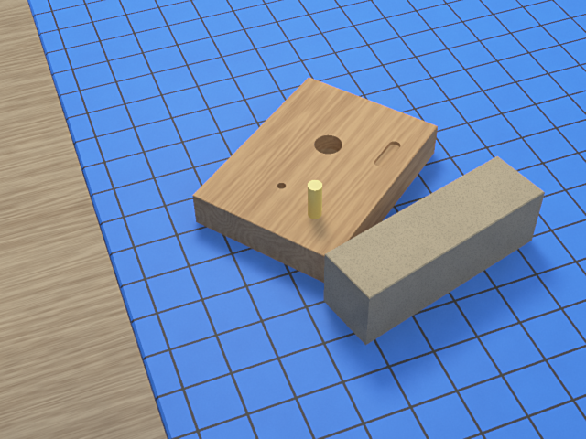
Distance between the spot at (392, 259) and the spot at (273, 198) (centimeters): 13.1 centimetres
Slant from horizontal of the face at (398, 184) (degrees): 89 degrees
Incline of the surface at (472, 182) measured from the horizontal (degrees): 0 degrees
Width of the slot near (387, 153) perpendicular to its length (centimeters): 1.1 centimetres
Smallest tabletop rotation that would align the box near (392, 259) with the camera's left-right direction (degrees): 36 degrees
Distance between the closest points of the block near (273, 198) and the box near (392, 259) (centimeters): 0.8 centimetres
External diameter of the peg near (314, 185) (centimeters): 1.2 centimetres
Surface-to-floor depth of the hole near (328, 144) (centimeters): 1.6 centimetres
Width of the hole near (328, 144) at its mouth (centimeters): 2.5 centimetres
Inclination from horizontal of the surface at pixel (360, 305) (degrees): 90 degrees
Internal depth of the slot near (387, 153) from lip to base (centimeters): 0.4 centimetres
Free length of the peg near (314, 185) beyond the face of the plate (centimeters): 3.3 centimetres
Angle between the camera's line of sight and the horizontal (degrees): 47 degrees
